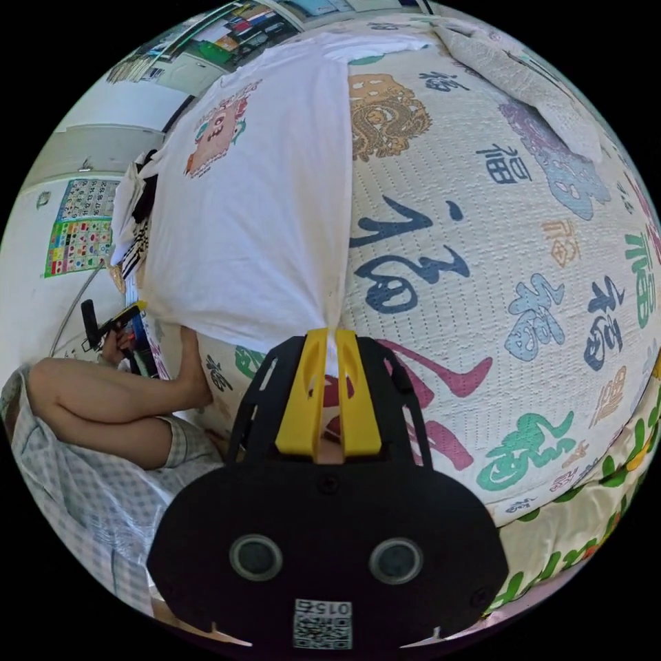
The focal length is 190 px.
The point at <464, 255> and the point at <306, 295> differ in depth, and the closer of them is the point at <464, 255>.
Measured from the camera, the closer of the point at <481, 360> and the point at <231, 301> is the point at <481, 360>.
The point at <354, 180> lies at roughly 160 mm from the camera.
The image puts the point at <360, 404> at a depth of 72 mm.
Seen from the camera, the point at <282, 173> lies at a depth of 188 mm.
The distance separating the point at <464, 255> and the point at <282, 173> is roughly 227 mm.
